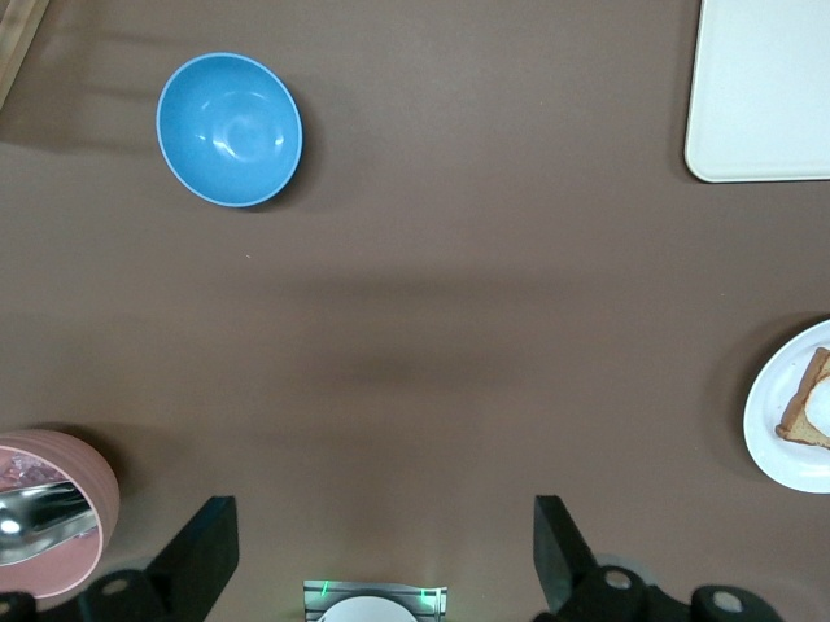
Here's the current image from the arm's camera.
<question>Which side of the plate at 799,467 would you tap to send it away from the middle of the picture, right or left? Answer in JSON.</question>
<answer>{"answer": "left"}</answer>
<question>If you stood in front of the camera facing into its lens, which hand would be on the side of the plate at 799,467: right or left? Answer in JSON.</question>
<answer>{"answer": "left"}</answer>
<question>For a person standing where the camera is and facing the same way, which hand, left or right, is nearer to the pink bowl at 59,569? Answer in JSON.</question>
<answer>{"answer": "left"}</answer>
